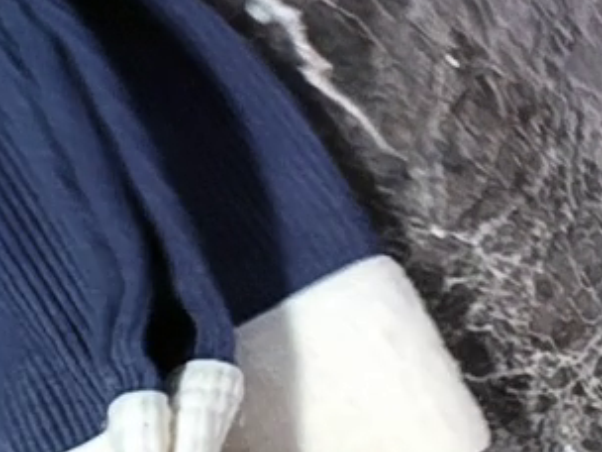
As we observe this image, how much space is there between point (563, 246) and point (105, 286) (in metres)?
0.08

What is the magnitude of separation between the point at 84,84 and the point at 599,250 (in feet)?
0.32

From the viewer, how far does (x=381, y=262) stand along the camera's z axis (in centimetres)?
10.6

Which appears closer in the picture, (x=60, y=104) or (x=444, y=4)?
(x=60, y=104)

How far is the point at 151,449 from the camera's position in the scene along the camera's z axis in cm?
7.7

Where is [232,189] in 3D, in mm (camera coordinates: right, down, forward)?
(-11, -6, 108)

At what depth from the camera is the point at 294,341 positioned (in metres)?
0.10

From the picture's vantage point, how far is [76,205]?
0.10 metres

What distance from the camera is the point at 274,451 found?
0.314 feet

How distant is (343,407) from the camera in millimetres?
98

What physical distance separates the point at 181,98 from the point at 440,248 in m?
0.05

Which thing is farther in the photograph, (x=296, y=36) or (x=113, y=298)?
(x=296, y=36)

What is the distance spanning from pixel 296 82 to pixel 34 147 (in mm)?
53

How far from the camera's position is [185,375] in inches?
3.27

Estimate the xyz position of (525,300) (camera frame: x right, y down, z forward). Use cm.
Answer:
(4.2, 1.4, 12.1)

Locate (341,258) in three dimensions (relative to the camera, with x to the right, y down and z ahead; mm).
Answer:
(6, 5, 105)

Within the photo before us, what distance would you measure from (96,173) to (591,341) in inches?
3.63

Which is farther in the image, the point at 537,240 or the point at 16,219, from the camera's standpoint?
the point at 537,240

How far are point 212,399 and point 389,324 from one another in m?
0.03

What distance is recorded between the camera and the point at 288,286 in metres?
0.10

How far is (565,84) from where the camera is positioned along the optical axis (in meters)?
0.13
